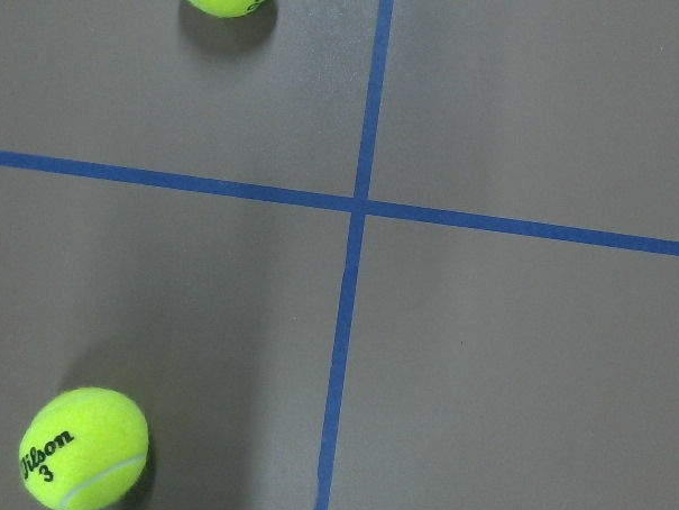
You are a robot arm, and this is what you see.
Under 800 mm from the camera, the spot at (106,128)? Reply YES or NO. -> YES
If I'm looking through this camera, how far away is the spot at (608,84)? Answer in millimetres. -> 370 mm, roughly.
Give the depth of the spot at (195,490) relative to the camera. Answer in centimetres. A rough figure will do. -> It's about 34 cm away.
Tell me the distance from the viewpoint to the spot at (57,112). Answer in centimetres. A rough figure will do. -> Depth: 35 cm.
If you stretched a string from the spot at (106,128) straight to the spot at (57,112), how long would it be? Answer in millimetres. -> That's roughly 34 mm.
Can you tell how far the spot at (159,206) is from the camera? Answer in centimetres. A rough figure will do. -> About 35 cm from the camera.
